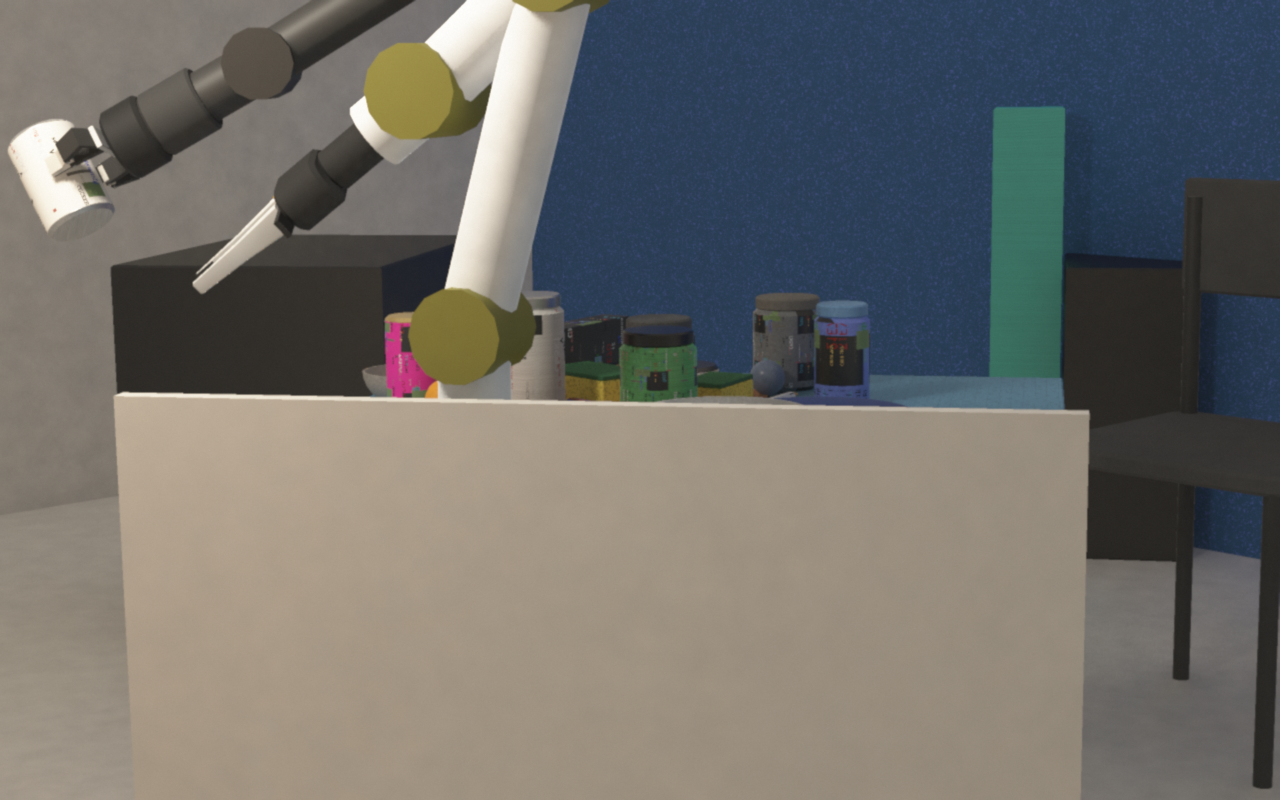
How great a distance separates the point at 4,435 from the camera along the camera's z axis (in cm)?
497.6

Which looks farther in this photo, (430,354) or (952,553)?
(430,354)

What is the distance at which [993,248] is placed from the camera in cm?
449.6

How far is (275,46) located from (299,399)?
44.9 cm

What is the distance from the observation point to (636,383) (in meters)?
2.198

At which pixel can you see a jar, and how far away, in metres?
[787,336], 2.560 metres

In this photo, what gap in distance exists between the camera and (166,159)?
217.6cm

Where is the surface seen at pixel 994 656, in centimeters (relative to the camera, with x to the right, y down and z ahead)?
(30.3, 21.9, 178.9)

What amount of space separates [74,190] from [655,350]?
621 millimetres

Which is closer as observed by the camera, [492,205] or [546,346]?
[492,205]

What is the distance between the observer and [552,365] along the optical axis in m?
2.394

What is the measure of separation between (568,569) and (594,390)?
63.6cm

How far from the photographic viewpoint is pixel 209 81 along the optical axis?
7.055ft

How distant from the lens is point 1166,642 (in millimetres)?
3792

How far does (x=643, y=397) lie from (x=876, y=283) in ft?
9.728

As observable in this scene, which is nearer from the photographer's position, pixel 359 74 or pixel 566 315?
pixel 359 74

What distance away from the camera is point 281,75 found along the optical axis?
7.008 feet

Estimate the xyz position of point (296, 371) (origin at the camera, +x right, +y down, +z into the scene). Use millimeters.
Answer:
(-602, -50, 3672)
